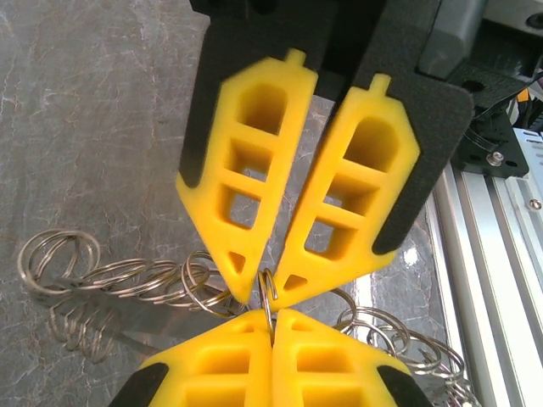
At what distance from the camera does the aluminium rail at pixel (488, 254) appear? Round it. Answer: 10 in
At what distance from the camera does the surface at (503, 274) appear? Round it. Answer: 10 in
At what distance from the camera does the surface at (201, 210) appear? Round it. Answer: 3 in
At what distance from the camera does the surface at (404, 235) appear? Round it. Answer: 3 in
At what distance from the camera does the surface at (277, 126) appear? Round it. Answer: 4 in
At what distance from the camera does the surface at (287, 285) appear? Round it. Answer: 4 in
